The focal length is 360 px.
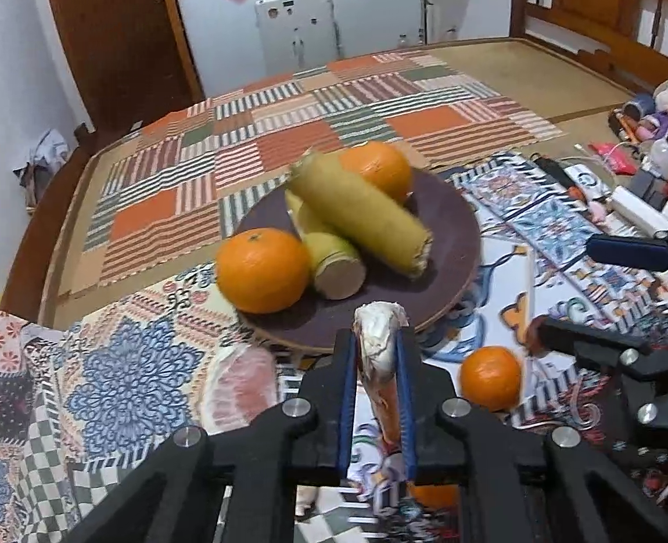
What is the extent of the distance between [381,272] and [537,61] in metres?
1.33

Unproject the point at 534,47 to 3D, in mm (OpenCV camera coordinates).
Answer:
(862, -992, 1163)

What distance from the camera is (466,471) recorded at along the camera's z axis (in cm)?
6.3

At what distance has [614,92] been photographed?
83.7 cm

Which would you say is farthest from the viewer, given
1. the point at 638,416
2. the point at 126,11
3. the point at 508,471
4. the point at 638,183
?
the point at 126,11

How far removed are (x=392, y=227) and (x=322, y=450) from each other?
0.559 ft

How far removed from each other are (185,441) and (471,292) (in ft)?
0.71

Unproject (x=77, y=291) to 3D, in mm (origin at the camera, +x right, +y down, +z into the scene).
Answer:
(-536, 51, 601)

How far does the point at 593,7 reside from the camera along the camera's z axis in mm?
788

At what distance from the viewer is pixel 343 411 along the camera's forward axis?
0.276ft

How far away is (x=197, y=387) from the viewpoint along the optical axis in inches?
9.21

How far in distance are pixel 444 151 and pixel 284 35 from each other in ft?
4.00

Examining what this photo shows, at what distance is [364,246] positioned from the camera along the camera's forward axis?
0.24m

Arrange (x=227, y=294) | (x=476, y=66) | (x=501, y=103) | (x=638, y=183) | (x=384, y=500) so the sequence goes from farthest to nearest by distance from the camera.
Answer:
(x=476, y=66), (x=501, y=103), (x=638, y=183), (x=227, y=294), (x=384, y=500)

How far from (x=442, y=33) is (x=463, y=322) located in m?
2.23

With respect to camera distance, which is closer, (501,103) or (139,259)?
(139,259)

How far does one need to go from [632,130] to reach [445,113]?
0.52 metres

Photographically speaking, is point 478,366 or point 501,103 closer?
point 478,366

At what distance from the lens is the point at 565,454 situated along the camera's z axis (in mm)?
58

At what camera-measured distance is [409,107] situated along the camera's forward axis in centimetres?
83.7

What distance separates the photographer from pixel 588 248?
170 millimetres

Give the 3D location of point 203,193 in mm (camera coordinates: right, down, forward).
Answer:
(-285, -164, 724)

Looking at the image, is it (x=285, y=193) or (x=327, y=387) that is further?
(x=285, y=193)
